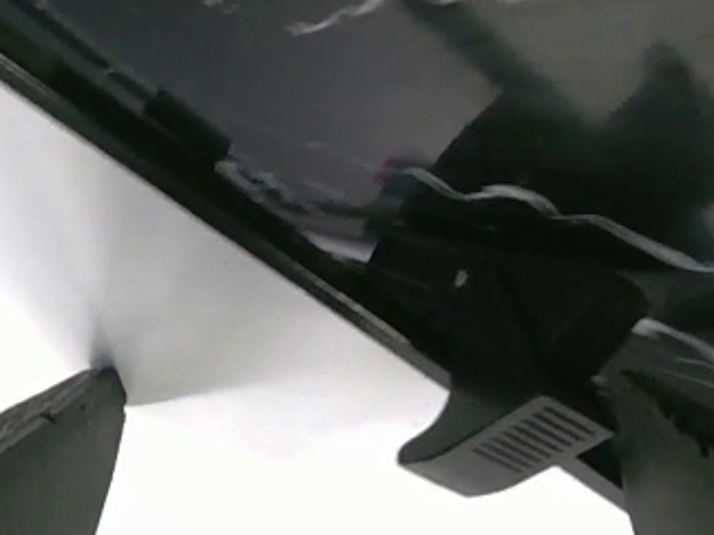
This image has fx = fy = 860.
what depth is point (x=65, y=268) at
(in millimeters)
125 millimeters
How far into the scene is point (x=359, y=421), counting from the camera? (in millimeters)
144 millimeters
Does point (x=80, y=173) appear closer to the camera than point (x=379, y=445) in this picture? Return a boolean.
true
